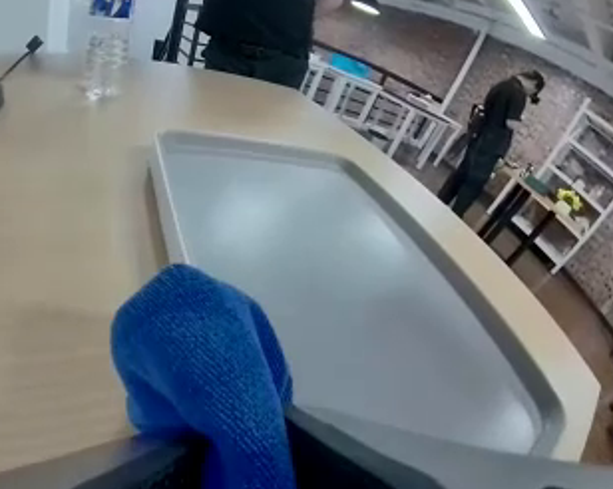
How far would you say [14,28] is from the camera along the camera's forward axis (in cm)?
52.3

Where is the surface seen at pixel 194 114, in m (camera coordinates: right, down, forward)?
(-0.161, -0.199, 0.411)

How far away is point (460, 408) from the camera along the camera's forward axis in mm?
182

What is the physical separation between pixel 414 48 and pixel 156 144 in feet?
20.37

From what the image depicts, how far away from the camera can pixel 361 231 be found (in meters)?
0.30

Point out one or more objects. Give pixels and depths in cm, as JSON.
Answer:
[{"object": "cloth", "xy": [207, 422], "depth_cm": 7.2}, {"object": "tray", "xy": [337, 263], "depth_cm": 24.2}]

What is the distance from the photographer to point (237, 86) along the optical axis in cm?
65.9

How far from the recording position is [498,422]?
187 mm

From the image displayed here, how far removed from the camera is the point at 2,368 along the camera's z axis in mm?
85

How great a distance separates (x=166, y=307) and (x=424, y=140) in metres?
5.13

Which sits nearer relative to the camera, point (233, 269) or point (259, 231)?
point (233, 269)

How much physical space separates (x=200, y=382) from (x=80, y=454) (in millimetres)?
71

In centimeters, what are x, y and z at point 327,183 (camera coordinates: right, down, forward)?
(2.5, -7.1, 35.6)

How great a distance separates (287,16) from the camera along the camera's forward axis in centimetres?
83.1

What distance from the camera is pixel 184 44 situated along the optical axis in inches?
125.69

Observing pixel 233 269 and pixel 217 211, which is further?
pixel 217 211

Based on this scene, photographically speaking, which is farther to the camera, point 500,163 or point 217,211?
point 500,163

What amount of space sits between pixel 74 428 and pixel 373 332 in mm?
179
